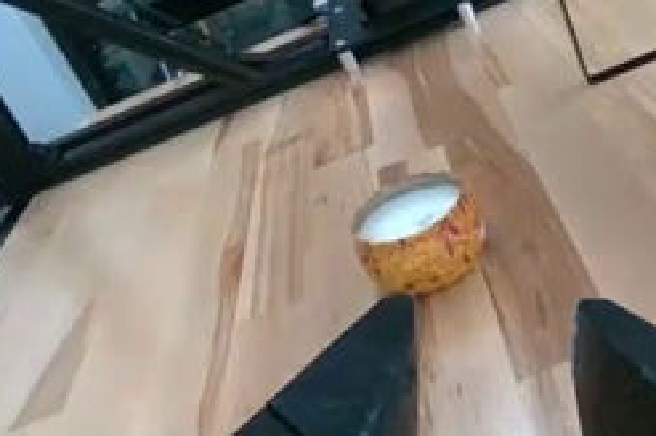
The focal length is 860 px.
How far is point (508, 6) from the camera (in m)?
0.722
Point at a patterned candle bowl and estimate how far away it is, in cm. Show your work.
Pixel: (415, 221)
Edge pixels: (362, 264), (474, 208)
Apparent size = sqrt((474 - 362)^2 + (264 - 208)^2) = 125 px
True size: about 5.8 cm
Depth = focal length * true size / apparent size = 860 * 5.8 / 125 = 39.9 cm
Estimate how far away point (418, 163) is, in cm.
53.6
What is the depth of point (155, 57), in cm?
73.8
